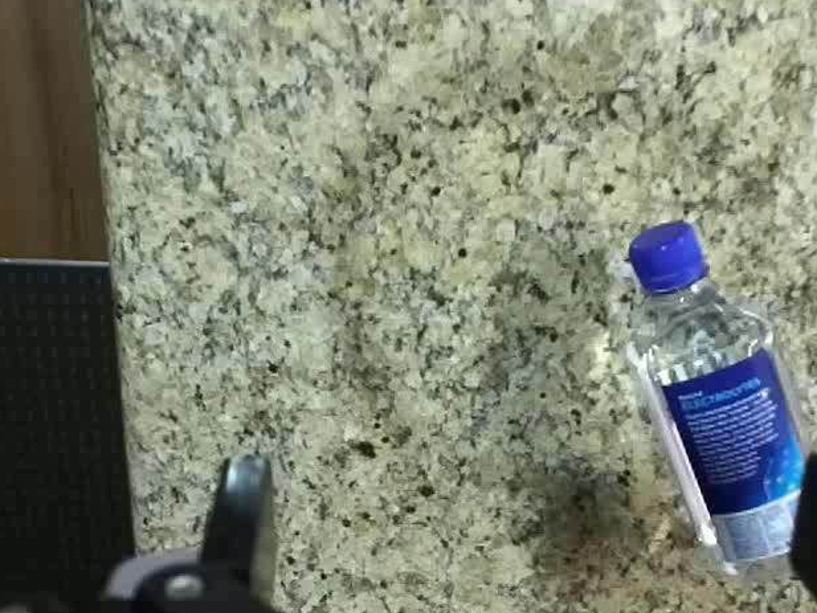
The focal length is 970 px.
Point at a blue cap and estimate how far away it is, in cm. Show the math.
Location: (669, 265)
Edges: (633, 267), (699, 247)
Span in pixels = √((699 - 633)² + (267 - 247)²) = 69 px
Physical span ≈ 2.9 cm
Distance from the camera = focal length × physical span / span in pixels = 970 × 2.9 / 69 = 40.8 cm
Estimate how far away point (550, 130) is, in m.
0.45
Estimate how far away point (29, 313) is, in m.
1.44
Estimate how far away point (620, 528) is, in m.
0.54
